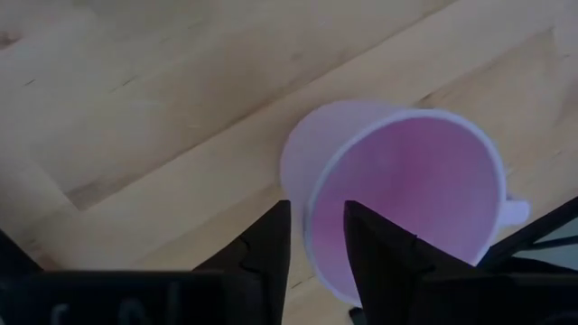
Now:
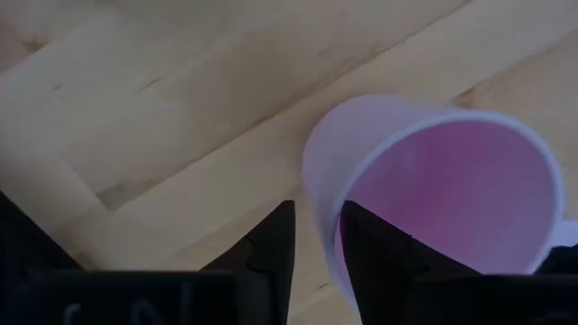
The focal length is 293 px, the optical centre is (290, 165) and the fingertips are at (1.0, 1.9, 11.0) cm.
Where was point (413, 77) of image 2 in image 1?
[378, 82]
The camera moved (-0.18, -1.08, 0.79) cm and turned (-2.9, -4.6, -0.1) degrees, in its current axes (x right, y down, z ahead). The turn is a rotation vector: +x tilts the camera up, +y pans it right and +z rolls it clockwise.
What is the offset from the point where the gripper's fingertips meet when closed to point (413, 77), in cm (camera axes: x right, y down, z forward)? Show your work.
In image 1: (378, 82)
Lens distortion: small, but there's too little parallax to triangulate reliably
Depth ~ 18.3 cm
Right of the camera = (x - centre x) * depth / focal length = (413 - 290) * 18.3 / 293 = 7.7 cm
Down from the camera = (y - centre y) * depth / focal length = (77 - 165) * 18.3 / 293 = -5.5 cm
From the fingertips = (right, down, depth) - fingertips = (7.7, -5.5, 18.3) - (1.0, 1.9, 11.0) = (6.7, -7.4, 7.3) cm
Between the fingers? no
